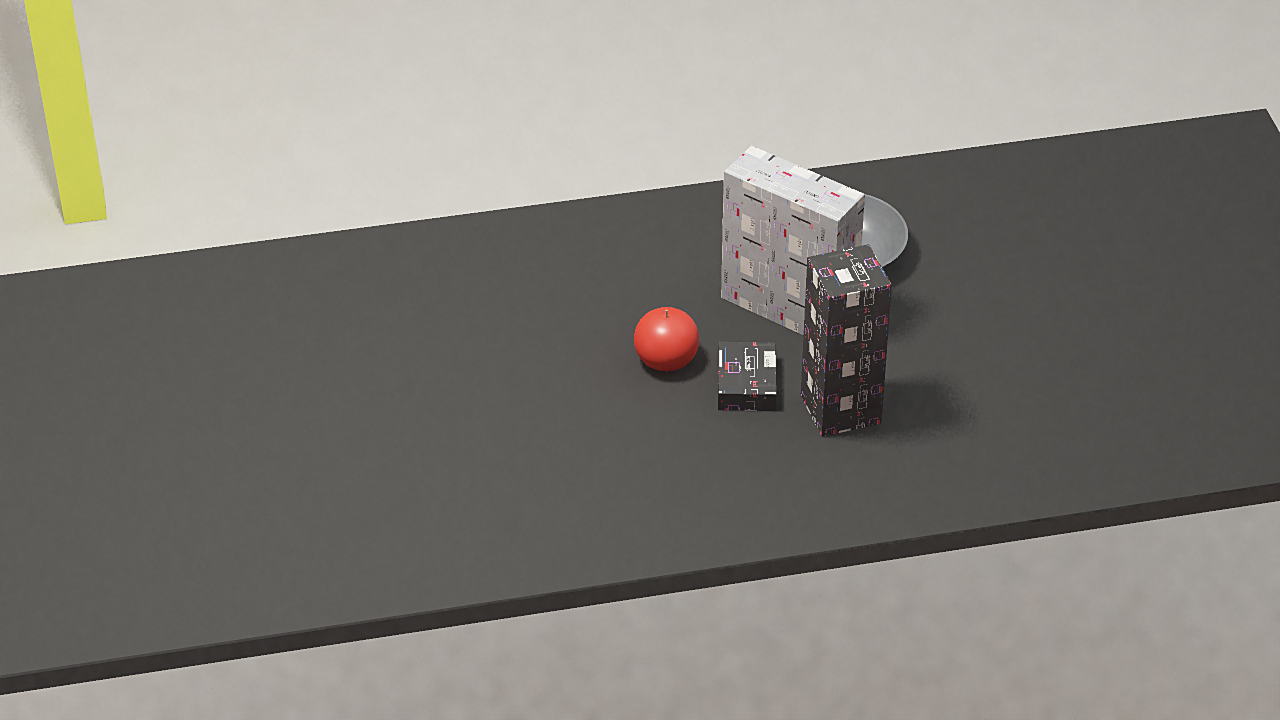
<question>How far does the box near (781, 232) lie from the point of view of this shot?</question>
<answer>That's 3.27 m.</answer>
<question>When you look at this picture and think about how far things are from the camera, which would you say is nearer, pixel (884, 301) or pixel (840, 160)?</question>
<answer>I'd say pixel (884, 301).</answer>
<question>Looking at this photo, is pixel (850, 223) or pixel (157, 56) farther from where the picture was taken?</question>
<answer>It's pixel (157, 56).</answer>
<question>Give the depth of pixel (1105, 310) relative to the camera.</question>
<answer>Depth: 3.38 m.</answer>
